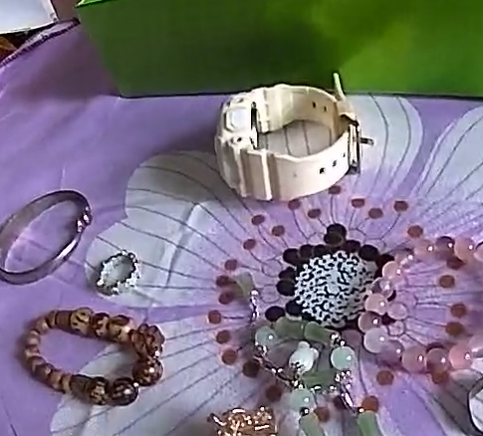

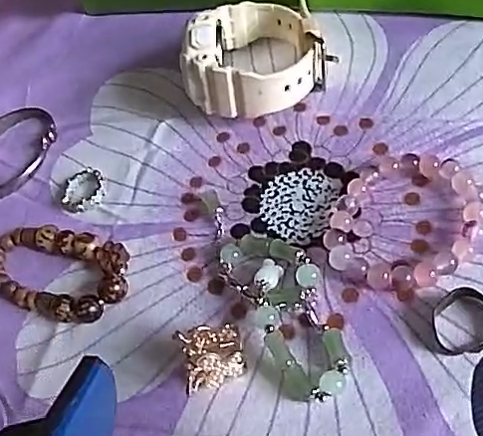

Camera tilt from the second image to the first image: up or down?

up

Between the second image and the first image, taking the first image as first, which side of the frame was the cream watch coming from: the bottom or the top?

the bottom

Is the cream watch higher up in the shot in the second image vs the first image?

yes

